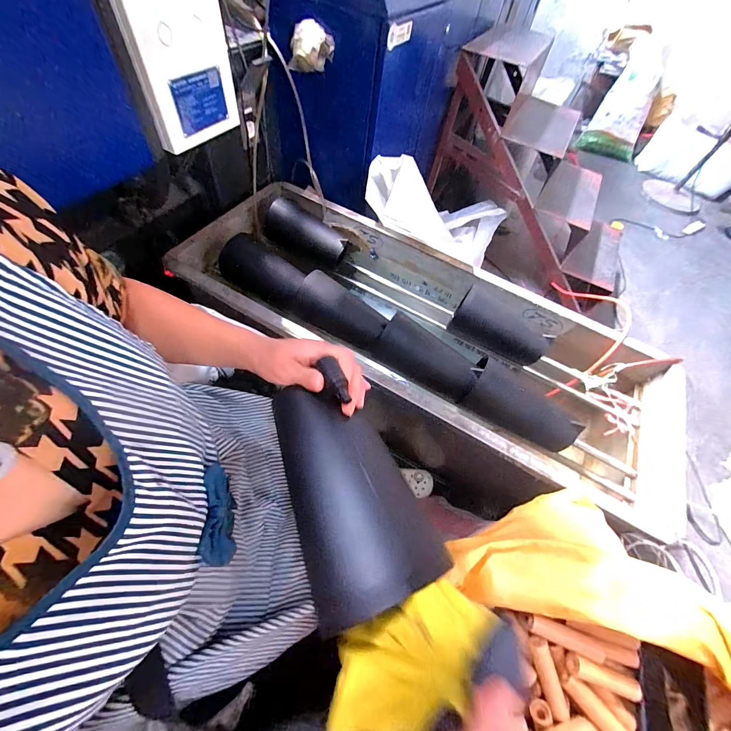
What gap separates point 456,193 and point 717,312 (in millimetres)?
1564

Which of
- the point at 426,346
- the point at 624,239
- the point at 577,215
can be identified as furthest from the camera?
the point at 624,239

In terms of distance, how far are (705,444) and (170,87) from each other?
1.976 m

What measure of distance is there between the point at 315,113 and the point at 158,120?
699mm

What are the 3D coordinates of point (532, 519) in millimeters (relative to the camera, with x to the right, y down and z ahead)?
(296, 272, 570)

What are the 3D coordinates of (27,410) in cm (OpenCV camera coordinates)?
(-19.1, 2.5, 18.2)

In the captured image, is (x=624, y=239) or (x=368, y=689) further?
(x=624, y=239)

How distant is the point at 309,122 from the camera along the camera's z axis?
3.471 ft

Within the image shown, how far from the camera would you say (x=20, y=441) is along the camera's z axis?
182mm

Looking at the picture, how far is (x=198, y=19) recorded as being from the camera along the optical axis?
19.47 inches

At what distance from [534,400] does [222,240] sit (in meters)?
0.951

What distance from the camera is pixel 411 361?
2.578 feet

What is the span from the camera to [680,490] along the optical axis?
0.847 metres

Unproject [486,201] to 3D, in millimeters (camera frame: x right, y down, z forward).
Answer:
(585, -793, 1553)

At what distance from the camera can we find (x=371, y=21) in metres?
0.807

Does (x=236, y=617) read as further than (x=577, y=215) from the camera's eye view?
No

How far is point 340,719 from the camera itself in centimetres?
24.2

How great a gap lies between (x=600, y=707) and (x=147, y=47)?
1.018 m

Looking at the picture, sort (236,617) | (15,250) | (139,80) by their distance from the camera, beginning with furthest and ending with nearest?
(139,80), (236,617), (15,250)

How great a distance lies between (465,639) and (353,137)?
50.57 inches

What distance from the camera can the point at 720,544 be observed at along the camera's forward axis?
109.5cm

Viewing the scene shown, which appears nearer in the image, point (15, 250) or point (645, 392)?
point (15, 250)

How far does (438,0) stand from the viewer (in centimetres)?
94.1
